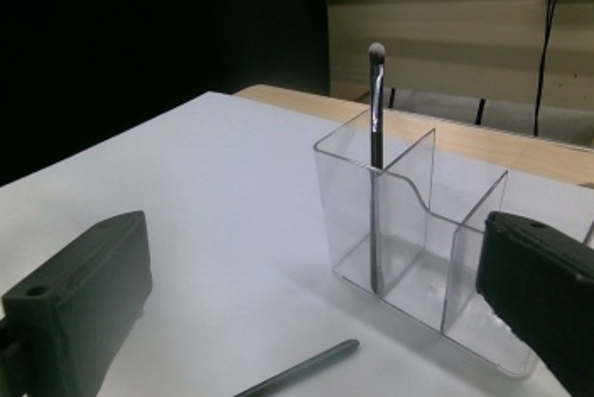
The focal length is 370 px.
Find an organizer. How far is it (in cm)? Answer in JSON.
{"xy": [456, 174], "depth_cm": 20.9}
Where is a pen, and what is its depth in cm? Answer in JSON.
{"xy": [297, 372], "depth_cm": 20.5}
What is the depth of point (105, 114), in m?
0.828
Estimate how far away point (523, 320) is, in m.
0.077
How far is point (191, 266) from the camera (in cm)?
29.2
